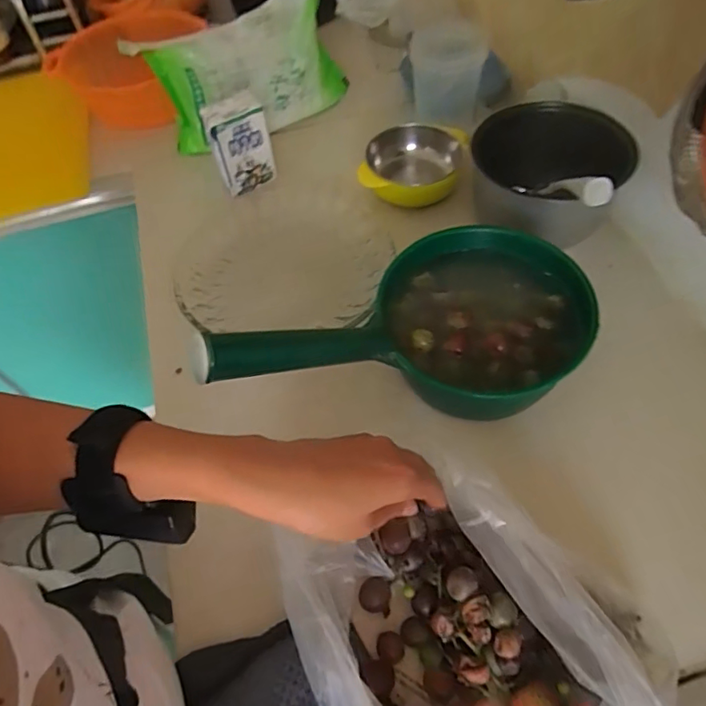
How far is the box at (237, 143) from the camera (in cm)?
65.4
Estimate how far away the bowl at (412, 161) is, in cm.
66.0
